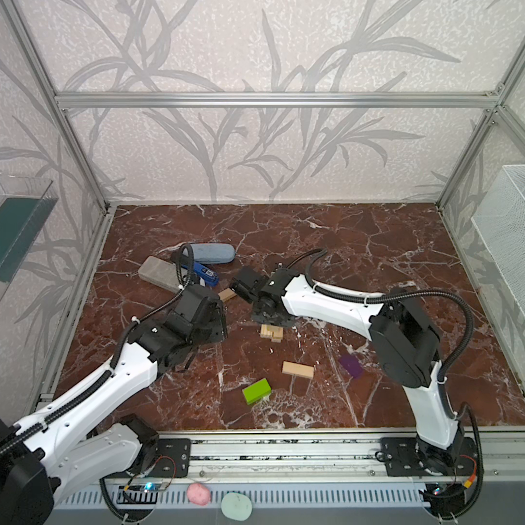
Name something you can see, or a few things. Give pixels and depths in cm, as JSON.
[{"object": "purple block", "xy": [355, 367], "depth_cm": 87.9}, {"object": "blue stapler", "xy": [182, 260], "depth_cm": 103.9}, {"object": "green block", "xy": [259, 390], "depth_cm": 82.6}]
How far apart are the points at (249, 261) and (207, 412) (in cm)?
43.5
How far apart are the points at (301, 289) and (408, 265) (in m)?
0.59
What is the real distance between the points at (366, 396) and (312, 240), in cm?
47.9
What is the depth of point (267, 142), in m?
1.11
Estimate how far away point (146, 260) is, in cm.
104.9
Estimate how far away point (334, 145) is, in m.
1.11
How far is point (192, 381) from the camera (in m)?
0.86
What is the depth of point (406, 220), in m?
1.20
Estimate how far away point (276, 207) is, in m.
1.23
